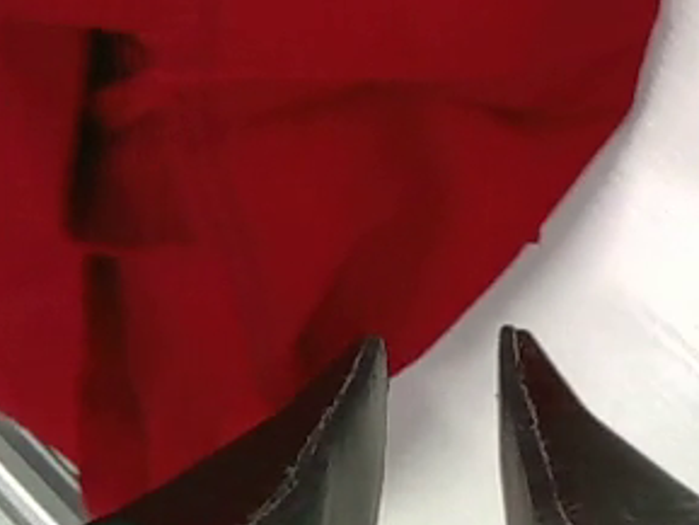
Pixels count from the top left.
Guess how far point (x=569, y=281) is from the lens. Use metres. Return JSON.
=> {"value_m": 0.251}
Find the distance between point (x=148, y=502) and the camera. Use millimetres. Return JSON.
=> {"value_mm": 88}
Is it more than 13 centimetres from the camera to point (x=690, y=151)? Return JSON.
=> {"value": true}
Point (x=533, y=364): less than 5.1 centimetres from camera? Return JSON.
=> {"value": false}
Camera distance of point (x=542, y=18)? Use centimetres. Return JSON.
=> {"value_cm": 20.0}
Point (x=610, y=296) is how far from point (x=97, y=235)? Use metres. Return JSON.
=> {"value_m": 0.139}
